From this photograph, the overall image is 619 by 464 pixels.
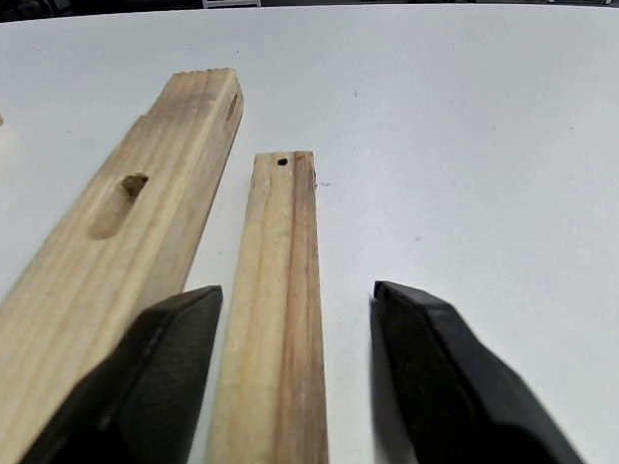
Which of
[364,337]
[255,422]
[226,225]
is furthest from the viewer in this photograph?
[226,225]

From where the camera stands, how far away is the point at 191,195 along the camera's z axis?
0.390ft

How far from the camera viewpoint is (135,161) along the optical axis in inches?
4.99

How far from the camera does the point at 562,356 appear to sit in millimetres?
88

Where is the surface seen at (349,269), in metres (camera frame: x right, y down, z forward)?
(0.015, 0.014, 0.112)

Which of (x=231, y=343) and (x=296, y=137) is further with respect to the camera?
(x=296, y=137)

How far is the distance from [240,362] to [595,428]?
9.7 centimetres

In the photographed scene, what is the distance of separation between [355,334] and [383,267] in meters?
0.03

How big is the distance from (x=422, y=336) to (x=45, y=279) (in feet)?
0.36

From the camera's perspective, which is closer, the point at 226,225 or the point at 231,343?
the point at 231,343

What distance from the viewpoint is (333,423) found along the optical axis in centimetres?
7.9

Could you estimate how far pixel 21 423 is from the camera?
0.07 metres

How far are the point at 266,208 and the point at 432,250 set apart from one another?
0.213ft

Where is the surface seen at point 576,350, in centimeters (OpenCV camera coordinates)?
(8.2, 3.6, 8.9)

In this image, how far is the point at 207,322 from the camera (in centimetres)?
8.7

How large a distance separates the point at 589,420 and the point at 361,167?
0.12 meters

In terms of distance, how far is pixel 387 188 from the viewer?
0.461 ft

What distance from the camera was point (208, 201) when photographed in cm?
13.6

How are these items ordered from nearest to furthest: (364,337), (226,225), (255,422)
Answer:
(255,422)
(364,337)
(226,225)

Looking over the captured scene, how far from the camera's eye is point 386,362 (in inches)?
3.49

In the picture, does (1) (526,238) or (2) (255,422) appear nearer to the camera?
(2) (255,422)

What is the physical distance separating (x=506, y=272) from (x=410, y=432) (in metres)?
0.07

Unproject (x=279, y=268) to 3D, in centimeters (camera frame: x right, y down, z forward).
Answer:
(-0.9, 1.2, 9.5)
